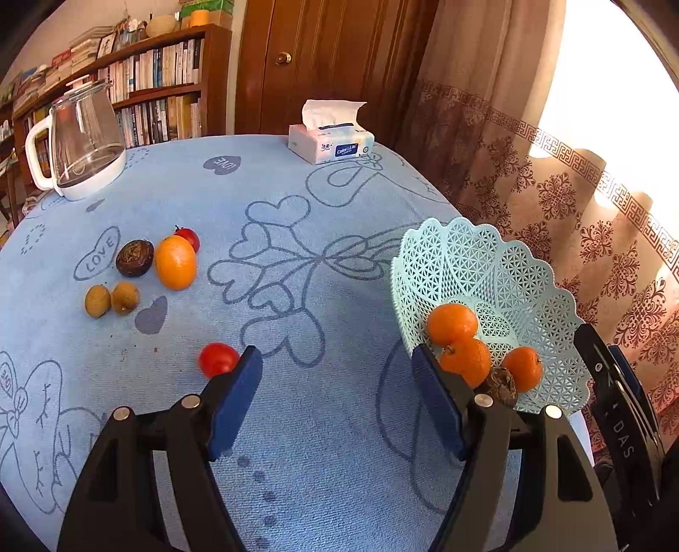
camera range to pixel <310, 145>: 14.8 in.
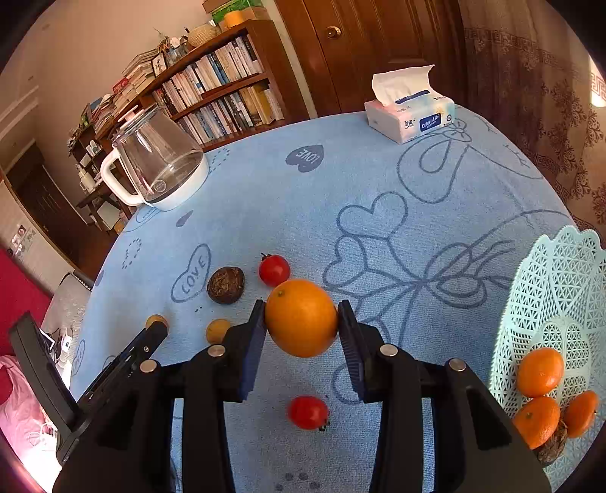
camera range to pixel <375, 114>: 12.1 in.
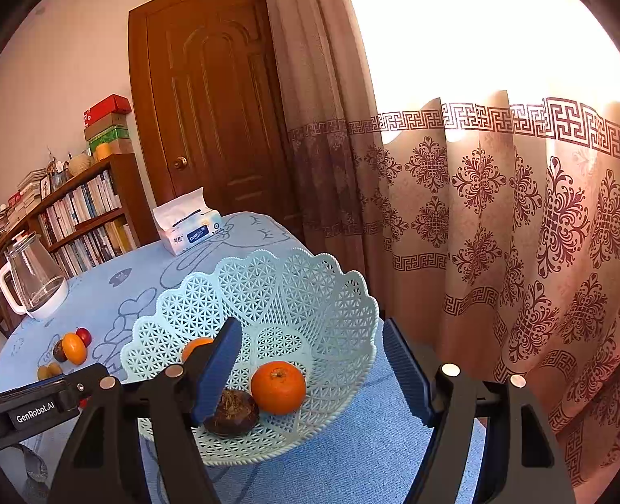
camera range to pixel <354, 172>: 34.8 in.
